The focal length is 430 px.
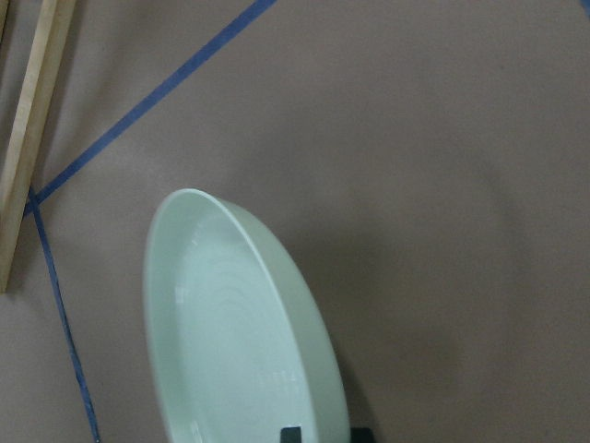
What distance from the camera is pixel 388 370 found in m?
0.22

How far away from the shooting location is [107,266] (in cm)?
32.9

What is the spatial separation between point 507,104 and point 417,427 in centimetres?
15.8

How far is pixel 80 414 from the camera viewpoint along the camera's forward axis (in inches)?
13.76

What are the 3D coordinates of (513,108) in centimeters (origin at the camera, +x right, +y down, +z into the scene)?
(9.7, -5.1, 18.9)

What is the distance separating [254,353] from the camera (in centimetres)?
21.7

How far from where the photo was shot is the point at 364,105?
225mm

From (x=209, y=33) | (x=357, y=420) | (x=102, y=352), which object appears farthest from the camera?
(x=102, y=352)

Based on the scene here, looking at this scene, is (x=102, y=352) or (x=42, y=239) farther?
(x=42, y=239)

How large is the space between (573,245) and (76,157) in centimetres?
34.3

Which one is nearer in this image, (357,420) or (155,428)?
(357,420)

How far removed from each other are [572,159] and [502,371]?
9.6 cm

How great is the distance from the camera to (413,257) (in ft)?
0.69

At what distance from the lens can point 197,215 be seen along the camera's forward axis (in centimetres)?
22.6

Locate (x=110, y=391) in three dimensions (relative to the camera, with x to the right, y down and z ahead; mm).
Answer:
(-143, 130, 331)

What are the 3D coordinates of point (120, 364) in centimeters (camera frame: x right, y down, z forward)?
(-13.2, 10.7, 32.4)

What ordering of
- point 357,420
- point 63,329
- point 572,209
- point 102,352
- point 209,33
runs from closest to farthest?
point 572,209
point 357,420
point 209,33
point 102,352
point 63,329

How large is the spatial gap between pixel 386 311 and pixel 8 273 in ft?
1.18

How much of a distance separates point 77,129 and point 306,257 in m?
0.23

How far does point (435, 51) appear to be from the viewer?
207 millimetres

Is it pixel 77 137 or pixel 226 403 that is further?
pixel 77 137

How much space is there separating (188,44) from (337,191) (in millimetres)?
149

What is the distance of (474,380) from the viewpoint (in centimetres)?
19.7
